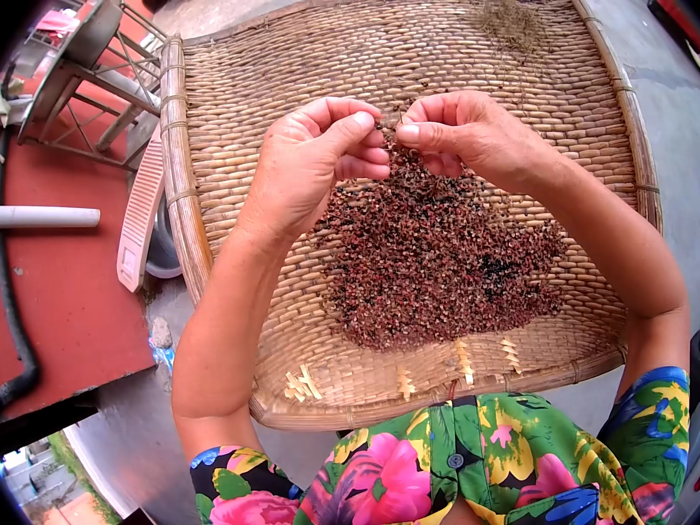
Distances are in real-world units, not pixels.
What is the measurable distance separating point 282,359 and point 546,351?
0.360 metres

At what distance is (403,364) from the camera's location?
0.338 m

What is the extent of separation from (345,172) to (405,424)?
0.828ft

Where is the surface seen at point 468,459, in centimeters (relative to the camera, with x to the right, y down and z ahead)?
(10.6, 17.8, 17.8)

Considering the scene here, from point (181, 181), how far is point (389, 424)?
13.61 inches

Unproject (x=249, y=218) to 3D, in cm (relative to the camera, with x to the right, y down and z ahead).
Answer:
(-6.4, -2.8, 16.2)

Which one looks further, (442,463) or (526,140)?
(442,463)

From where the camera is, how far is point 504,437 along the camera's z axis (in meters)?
0.177

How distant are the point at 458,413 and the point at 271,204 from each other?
0.241m

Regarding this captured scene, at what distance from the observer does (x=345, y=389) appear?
0.343 metres

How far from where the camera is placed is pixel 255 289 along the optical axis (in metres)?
0.188

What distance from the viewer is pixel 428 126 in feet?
0.526

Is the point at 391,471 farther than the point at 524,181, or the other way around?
the point at 391,471

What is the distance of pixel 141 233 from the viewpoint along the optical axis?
2.428 ft

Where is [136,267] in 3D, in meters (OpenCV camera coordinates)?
(-0.780, 0.008, 0.756)

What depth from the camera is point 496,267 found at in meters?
0.314

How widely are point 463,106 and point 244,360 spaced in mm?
259

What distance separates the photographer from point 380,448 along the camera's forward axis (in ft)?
0.722

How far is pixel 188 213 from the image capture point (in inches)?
9.64

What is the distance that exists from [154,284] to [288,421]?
100.2cm
